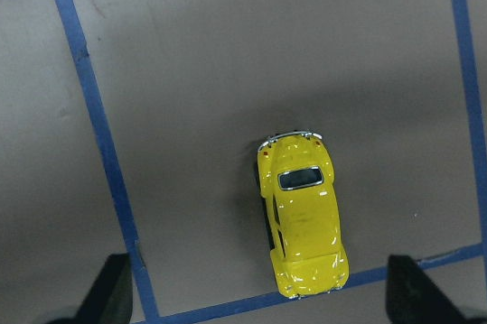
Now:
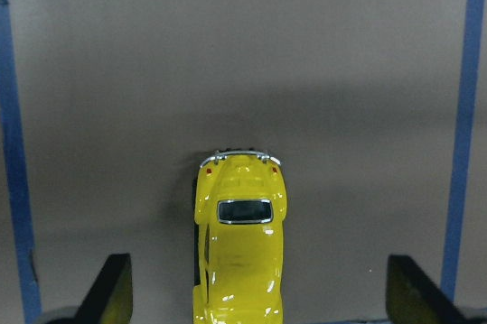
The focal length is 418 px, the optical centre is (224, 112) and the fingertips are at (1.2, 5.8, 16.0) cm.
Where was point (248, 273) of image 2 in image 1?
[312, 227]
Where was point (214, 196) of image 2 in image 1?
[273, 172]
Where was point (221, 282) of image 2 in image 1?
[293, 237]
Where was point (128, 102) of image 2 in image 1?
[192, 114]
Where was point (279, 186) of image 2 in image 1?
[324, 155]
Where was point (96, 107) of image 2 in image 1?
[168, 122]
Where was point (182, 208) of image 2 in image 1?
[250, 188]
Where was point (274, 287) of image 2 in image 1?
[336, 240]
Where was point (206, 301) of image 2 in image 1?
[283, 257]
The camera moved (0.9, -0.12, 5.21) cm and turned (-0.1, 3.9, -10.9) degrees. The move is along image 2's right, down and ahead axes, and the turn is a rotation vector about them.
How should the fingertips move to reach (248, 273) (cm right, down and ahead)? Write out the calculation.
Match in image 1: (312, 227)
Lens distortion: small
Corrected for the turn = (312, 227) rotated by (0.1, -3.9, 10.9) degrees = (260, 237)
Disparity in y = 237 - 273 = -36 px
Pixels from centre = 237 - 112 = 125 px
Depth = (focal length * move down - pixels from centre * move ahead) / disparity = (418 * (-0.12) - 125 * 5.21) / (-36) = (-50.16 - 651.25) / (-36) = -701.41 / (-36) = 19.5 cm
Right of the camera = (x - centre x) * depth / focal length = (248 - 224) * 19.5 / 418 = 1.1 cm
Down from the camera = (y - centre y) * depth / focal length = (273 - 112) * 19.5 / 418 = 7.5 cm
From the fingertips = (right, down, depth) - fingertips = (1.1, 7.5, 19.5) - (1.2, 5.8, 16.0) = (-0.1, 1.7, 3.5) cm
Between the fingers? no
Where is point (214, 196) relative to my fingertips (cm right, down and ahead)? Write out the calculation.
Match in image 1: (273, 172)
Lens distortion: small
Corrected for the turn = (273, 172) rotated by (0.1, -3.9, 10.9) degrees = (232, 176)
Disparity in y = 176 - 196 = -20 px
Pixels from centre = 176 - 112 = 64 px
Depth = (focal length * move down - pixels from centre * move ahead) / disparity = (418 * (-0.12) - 64 * 5.21) / (-20) = (-50.16 - 333.44) / (-20) = -383.6 / (-20) = 19.2 cm
Right of the camera = (x - centre x) * depth / focal length = (214 - 224) * 19.2 / 418 = -0.5 cm
Down from the camera = (y - centre y) * depth / focal length = (196 - 112) * 19.2 / 418 = 3.9 cm
From the fingertips = (right, down, depth) - fingertips = (-0.5, 3.9, 19.2) - (1.2, 5.8, 16.0) = (-1.7, -1.9, 3.2) cm
Between the fingers? no
